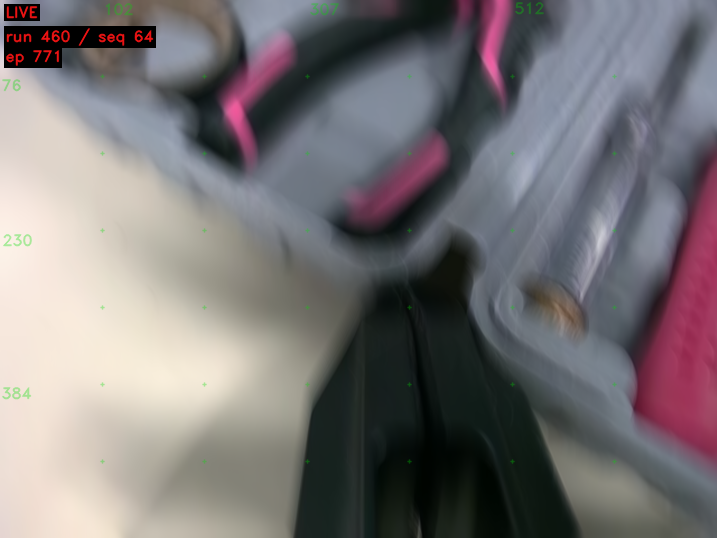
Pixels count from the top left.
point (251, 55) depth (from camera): 12 centimeters
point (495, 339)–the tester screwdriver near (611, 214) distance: 5 centimeters
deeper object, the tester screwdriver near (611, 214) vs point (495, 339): the tester screwdriver near (611, 214)
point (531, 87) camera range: 11 centimeters
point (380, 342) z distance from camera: 7 centimeters
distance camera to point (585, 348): 8 centimeters
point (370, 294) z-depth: 9 centimeters
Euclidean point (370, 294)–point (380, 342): 2 centimeters
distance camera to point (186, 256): 10 centimeters
